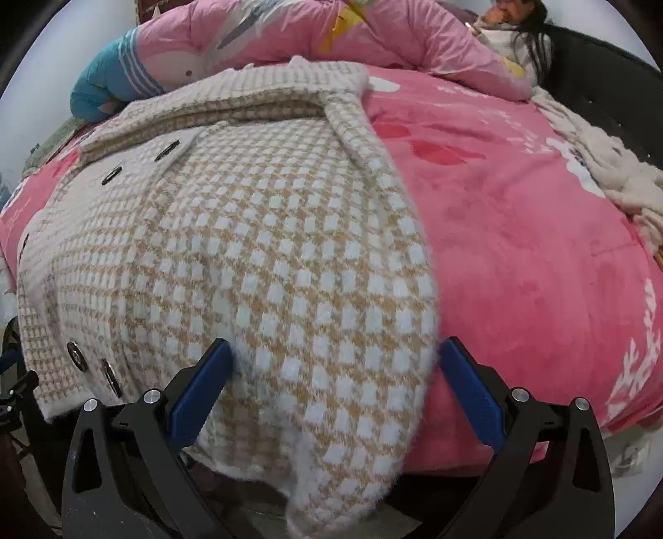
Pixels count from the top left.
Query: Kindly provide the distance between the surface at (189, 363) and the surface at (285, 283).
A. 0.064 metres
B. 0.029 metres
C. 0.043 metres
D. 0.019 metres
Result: A
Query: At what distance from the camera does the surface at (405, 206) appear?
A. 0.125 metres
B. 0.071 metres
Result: A
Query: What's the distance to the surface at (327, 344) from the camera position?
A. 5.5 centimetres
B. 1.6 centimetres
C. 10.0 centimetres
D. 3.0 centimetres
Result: C
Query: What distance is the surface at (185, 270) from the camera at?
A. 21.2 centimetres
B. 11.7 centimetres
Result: B
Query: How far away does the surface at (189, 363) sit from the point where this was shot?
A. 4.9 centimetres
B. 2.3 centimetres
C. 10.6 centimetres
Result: C
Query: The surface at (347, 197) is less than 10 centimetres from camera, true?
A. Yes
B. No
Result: B
